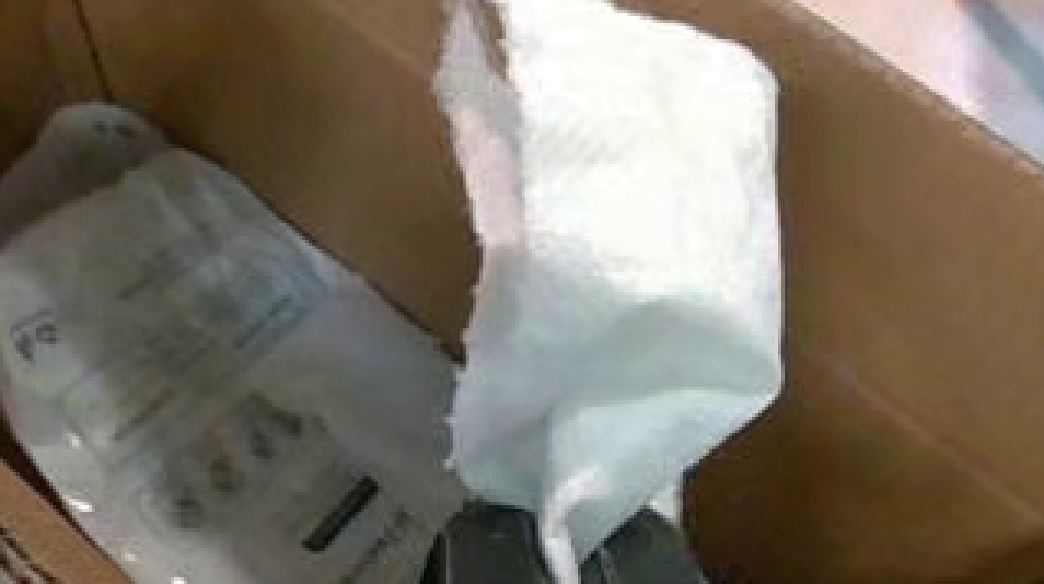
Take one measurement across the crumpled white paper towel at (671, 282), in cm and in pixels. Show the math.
Physical size ~ 2.3 cm
Edge pixels: (474, 290), (783, 279)
Size in the image = sqrt((783 - 474)**2 + (290 - 279)**2) = 309 px
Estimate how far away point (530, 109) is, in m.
0.09
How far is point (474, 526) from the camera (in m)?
0.10
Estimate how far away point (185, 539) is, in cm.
46.6
